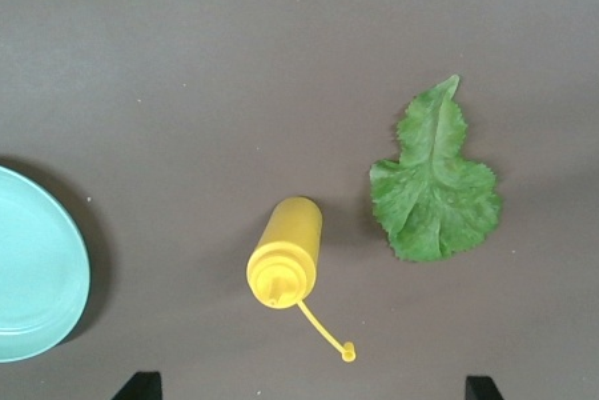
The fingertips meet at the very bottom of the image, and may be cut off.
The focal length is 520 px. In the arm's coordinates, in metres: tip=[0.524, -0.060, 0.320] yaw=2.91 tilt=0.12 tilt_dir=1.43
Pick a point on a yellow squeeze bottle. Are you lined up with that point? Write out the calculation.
Yellow squeeze bottle: pixel (282, 264)
Going straight down, the gripper lands at: (333, 184)
Offset right in the image ≈ -0.032 m
Offset up in the image ≈ -0.024 m
Image right, in the arm's axes = (cos(yaw), sin(yaw)) = (cos(2.91), sin(2.91)) = (-0.973, 0.230)
Image up, in the arm's axes = (-sin(yaw), cos(yaw)) = (-0.230, -0.973)
Move = offset right × image right + offset up × image up = -0.032 × (-0.973, 0.230) + (-0.024) × (-0.230, -0.973) = (0.037, 0.016) m
Goal = tip + move = (0.524, -0.060) + (0.037, 0.016) = (0.561, -0.044) m
Length of the move = √(0.037² + 0.016²) = 0.040 m
Lined up (within 0.02 m)? 0.040 ≥ 0.02, so no
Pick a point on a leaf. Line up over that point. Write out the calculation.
Leaf: pixel (435, 203)
Going straight down, the gripper lands at: (333, 184)
Offset right in the image ≈ 0.093 m
Offset up in the image ≈ -0.017 m
Image right, in the arm's axes = (cos(yaw), sin(yaw)) = (cos(2.91), sin(2.91)) = (-0.973, 0.230)
Image up, in the arm's axes = (-sin(yaw), cos(yaw)) = (-0.230, -0.973)
Move = offset right × image right + offset up × image up = 0.093 × (-0.973, 0.230) + (-0.017) × (-0.230, -0.973) = (-0.087, 0.038) m
Goal = tip + move = (0.524, -0.060) + (-0.087, 0.038) = (0.437, -0.022) m
Length of the move = √((-0.087)² + 0.038²) = 0.095 m
Lined up before the move (within 0.02 m)? 0.095 ≥ 0.02, so no
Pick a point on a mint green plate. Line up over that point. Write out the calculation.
Mint green plate: pixel (4, 250)
Going straight down, the gripper lands at: (333, 184)
Offset right in the image ≈ -0.311 m
Offset up in the image ≈ -0.058 m
Image right, in the arm's axes = (cos(yaw), sin(yaw)) = (cos(2.91), sin(2.91)) = (-0.973, 0.230)
Image up, in the arm's axes = (-sin(yaw), cos(yaw)) = (-0.230, -0.973)
Move = offset right × image right + offset up × image up = -0.311 × (-0.973, 0.230) + (-0.058) × (-0.230, -0.973) = (0.316, -0.015) m
Goal = tip + move = (0.524, -0.060) + (0.316, -0.015) = (0.840, -0.075) m
Length of the move = √(0.316² + (-0.015)²) = 0.316 m
Lined up before the move (within 0.02 m)? 0.316 ≥ 0.02, so no
